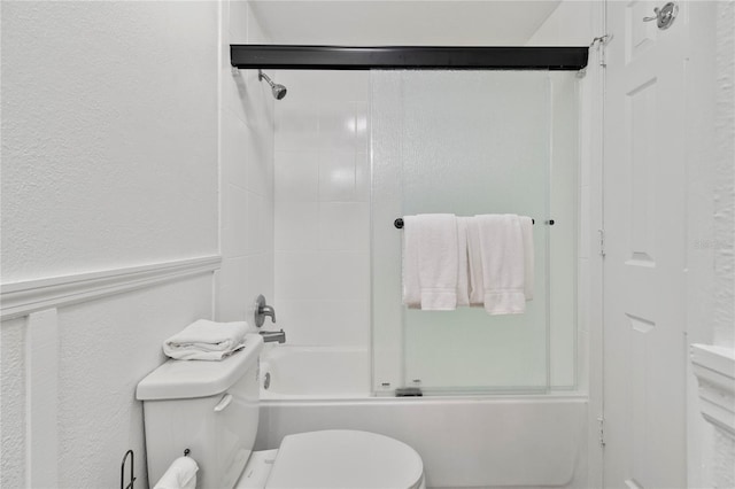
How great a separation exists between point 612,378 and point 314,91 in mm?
2108

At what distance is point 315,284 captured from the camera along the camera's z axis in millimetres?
2430

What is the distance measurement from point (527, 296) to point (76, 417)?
1.44 metres

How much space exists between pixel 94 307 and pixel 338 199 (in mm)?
1737

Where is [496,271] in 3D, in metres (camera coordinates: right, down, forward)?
(0.49, 0.10, 1.51)

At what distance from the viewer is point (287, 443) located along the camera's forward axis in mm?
1327

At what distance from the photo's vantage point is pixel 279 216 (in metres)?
2.42

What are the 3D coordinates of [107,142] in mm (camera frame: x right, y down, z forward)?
(-536, -210, 815)

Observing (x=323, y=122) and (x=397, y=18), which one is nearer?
(x=397, y=18)

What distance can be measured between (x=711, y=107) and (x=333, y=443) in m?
1.33

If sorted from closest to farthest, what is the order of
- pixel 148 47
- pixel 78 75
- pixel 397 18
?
pixel 78 75, pixel 148 47, pixel 397 18

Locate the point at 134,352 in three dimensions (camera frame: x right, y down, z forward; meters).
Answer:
(-0.53, 0.25, 0.91)

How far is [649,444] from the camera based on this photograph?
1238 mm

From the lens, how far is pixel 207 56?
1336 mm

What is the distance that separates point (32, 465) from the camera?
627 mm

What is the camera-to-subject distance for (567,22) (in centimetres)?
173

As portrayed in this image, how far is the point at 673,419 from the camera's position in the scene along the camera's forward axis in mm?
1139

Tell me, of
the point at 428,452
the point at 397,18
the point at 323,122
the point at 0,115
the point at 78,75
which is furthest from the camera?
the point at 323,122

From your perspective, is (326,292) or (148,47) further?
(326,292)

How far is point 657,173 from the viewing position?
3.93ft

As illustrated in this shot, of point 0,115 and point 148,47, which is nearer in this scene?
point 0,115

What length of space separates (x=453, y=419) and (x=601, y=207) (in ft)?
3.20

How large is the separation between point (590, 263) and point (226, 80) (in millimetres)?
1571
